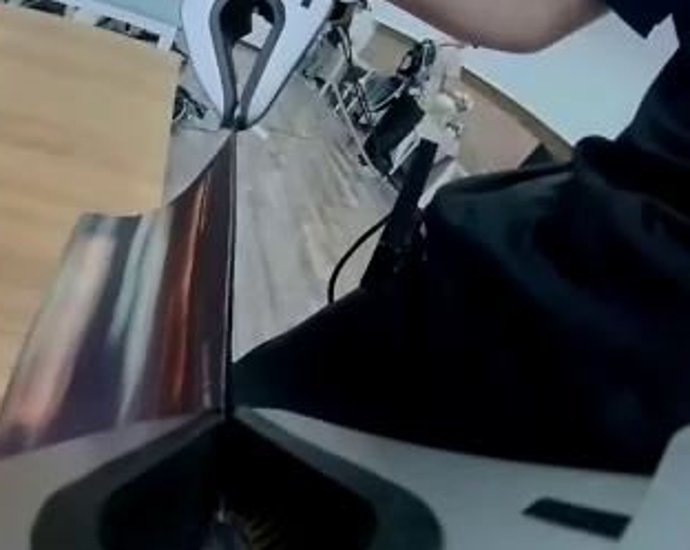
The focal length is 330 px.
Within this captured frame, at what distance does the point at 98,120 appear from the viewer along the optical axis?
1.082ft

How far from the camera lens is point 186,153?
5.658 feet

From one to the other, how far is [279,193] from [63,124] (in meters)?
1.81

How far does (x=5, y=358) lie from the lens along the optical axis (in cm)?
13.8

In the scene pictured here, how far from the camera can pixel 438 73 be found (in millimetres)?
3079

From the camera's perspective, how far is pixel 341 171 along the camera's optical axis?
2904 millimetres

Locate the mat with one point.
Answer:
[138,305]

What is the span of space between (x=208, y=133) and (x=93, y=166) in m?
2.01

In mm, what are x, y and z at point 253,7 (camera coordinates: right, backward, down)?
(-52, -193, -193)

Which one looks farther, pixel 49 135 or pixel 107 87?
pixel 107 87

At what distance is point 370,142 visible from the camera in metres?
3.26

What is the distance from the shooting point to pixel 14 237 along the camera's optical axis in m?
0.18

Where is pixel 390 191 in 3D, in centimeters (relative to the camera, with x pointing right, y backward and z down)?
(45.8, -330.5, -80.0)

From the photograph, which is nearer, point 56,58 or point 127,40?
point 56,58

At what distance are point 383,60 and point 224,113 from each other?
4.92m

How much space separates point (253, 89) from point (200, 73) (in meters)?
0.04

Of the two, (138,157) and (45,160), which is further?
(138,157)

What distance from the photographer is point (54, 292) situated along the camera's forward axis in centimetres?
17.8
